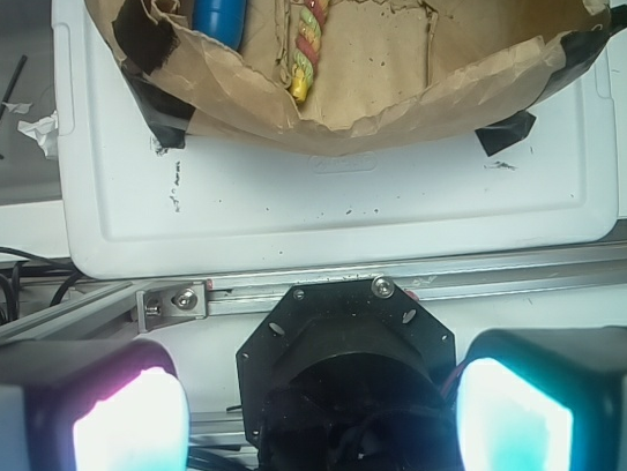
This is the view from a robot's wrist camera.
How far into the scene is point (335,25), counting from the camera? (in centimeters) Tell me briefly.

Close to 24.2 centimetres.

How far into the scene is point (474,144), counting from the camera? (in centimeters) Tell me briefly.

Close to 26.2 centimetres.

How far into the scene is point (389,157), counting from the camera? (in centimeters) Tell me briefly.

Close to 26.3 centimetres.

How far into the scene is point (498,288), counting from the camera? (in centimeters) Tell me briefly.

Close to 26.4 centimetres.

How far into the scene is point (486,288), counting from the camera? (in centimeters) Tell me briefly.

Close to 26.4 centimetres.

How far into the scene is point (617,45), counting from the camera? (in centimeters) Tell me briefly.

Close to 25.9 centimetres.

What depth does the camera see point (269,38) at? (in centimeters) Tell me briefly.

Depth: 23.7 centimetres.

